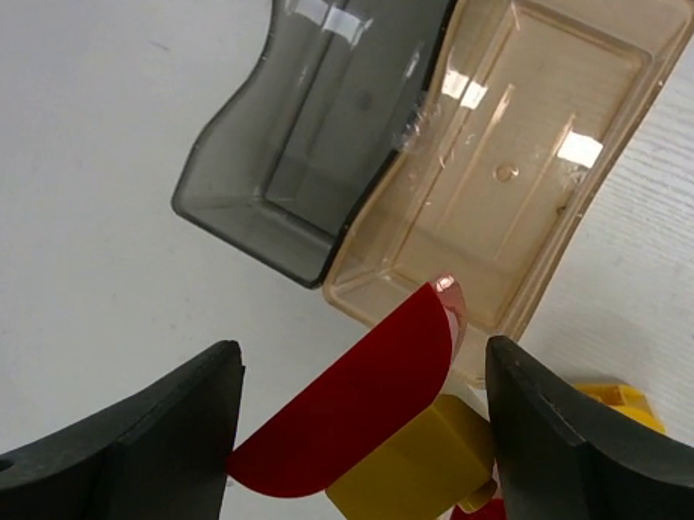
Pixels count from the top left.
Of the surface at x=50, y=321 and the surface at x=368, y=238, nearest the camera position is the surface at x=368, y=238.
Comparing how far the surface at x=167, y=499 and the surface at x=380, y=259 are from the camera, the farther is the surface at x=380, y=259.
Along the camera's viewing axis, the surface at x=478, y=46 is 281 millimetres out.
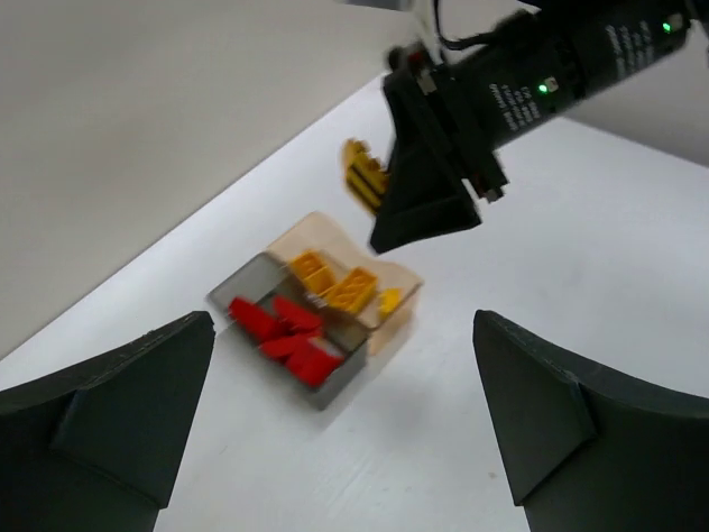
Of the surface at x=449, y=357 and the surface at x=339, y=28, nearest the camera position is the surface at x=449, y=357.
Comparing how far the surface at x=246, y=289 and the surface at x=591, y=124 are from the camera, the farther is the surface at x=591, y=124.
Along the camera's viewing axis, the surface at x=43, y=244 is 468 millimetres out.
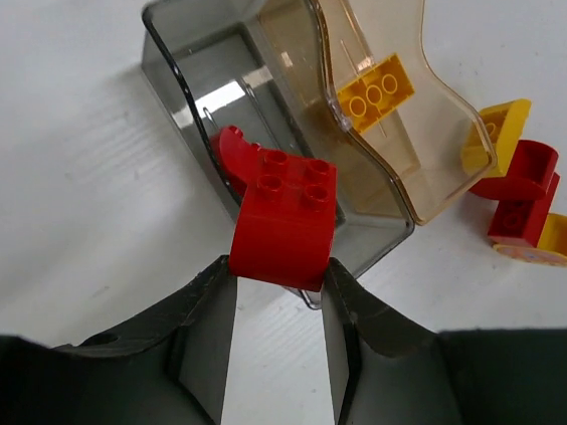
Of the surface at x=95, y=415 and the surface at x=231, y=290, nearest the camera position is the surface at x=95, y=415.
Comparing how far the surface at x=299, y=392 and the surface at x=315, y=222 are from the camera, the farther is the surface at x=299, y=392.
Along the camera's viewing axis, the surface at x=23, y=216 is 202 millimetres out.
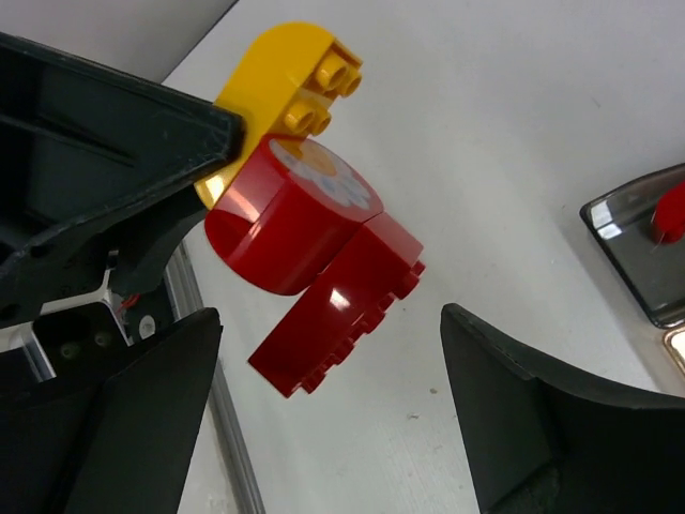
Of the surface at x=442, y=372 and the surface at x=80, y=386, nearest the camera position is the surface at x=80, y=386.
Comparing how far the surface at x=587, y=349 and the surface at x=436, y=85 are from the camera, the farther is the surface at x=436, y=85.
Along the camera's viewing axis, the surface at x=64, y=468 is 68 millimetres out.
